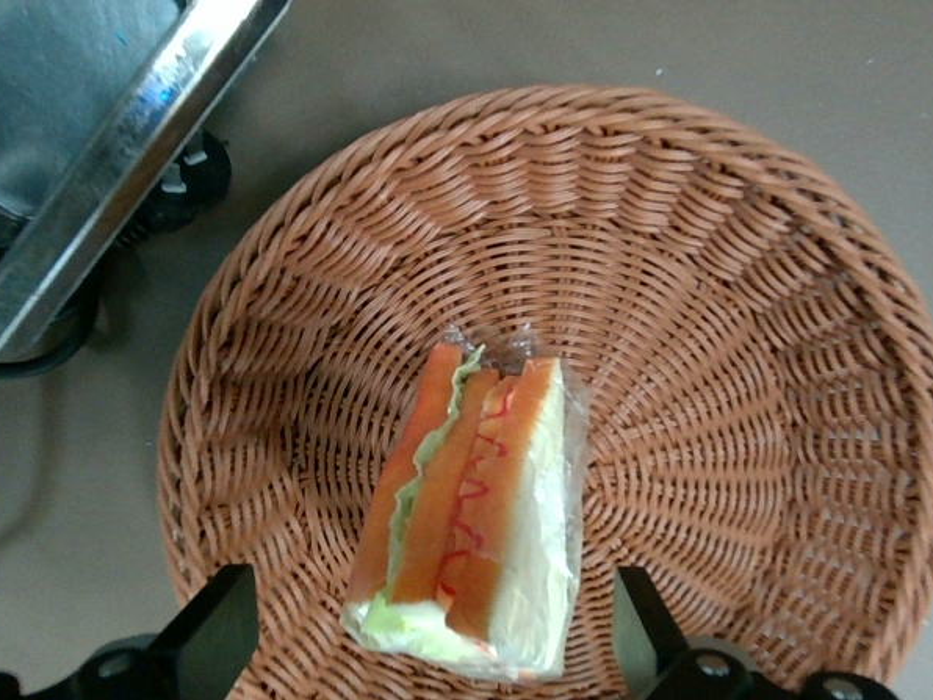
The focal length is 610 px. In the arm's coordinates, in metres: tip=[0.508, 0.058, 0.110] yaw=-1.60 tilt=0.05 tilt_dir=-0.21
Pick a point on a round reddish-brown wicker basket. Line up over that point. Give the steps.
Round reddish-brown wicker basket: at (761, 313)
Going straight down, the gripper lands at: (439, 578)
Error right in the picture ≈ 0.129 m
Error up in the picture ≈ 0.068 m
Picture right, in the arm's axes = (cos(yaw), sin(yaw)) = (cos(-1.60), sin(-1.60)) = (-0.029, -1.000)
Picture up, in the arm's axes = (-sin(yaw), cos(yaw)) = (1.000, -0.029)
Move = error right * picture right + error up * picture up = 0.129 * (-0.029, -1.000) + 0.068 * (1.000, -0.029) = (0.064, -0.131) m
New position = tip + move = (0.508, 0.058) + (0.064, -0.131) = (0.572, -0.073) m
Length of the move = sqrt(0.064^2 + (-0.131)^2) = 0.146 m
Lined up before moving (within 0.02 m)? 0.146 >= 0.02, so no
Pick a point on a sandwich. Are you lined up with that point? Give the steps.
Sandwich: at (473, 511)
Going straight down, the gripper lands at: (439, 578)
Error right in the picture ≈ 0.009 m
Error up in the picture ≈ 0.017 m
Picture right, in the arm's axes = (cos(yaw), sin(yaw)) = (cos(-1.60), sin(-1.60)) = (-0.029, -1.000)
Picture up, in the arm's axes = (-sin(yaw), cos(yaw)) = (1.000, -0.029)
Move = error right * picture right + error up * picture up = 0.009 * (-0.029, -1.000) + 0.017 * (1.000, -0.029) = (0.017, -0.009) m
New position = tip + move = (0.508, 0.058) + (0.017, -0.009) = (0.525, 0.049) m
Length of the move = sqrt(0.017^2 + (-0.009)^2) = 0.019 m
Lined up (within 0.02 m)? 0.019 < 0.02, so yes
